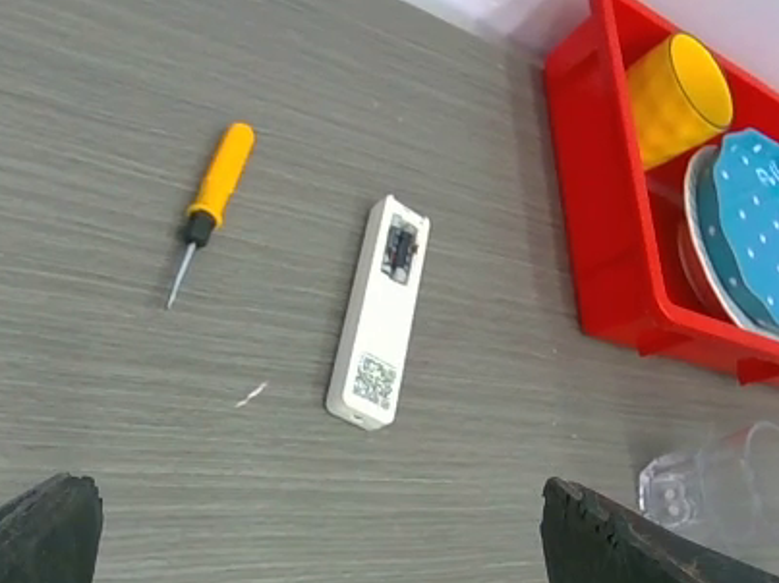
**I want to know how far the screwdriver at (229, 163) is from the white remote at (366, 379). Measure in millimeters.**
140 mm.

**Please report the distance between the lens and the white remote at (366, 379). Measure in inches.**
16.5 in.

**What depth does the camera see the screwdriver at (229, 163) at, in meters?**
0.414 m.

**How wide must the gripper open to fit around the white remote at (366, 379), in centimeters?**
4.0 cm.

